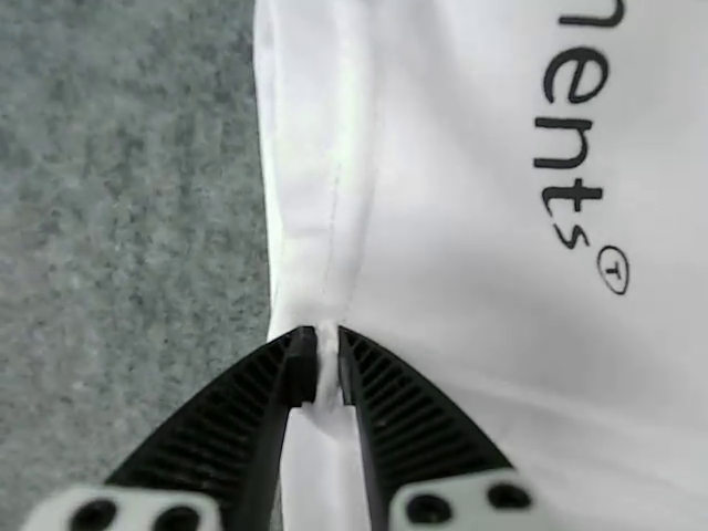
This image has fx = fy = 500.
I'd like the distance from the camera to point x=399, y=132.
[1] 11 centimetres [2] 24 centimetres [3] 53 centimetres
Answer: [1]
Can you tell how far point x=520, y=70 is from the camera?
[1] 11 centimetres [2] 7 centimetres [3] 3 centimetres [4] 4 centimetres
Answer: [1]
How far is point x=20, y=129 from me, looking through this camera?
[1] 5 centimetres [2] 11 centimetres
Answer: [2]
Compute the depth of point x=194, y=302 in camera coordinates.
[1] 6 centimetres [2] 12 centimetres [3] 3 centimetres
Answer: [2]
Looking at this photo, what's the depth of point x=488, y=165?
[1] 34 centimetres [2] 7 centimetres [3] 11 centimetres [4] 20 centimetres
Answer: [3]
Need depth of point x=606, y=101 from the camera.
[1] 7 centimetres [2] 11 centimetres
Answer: [2]
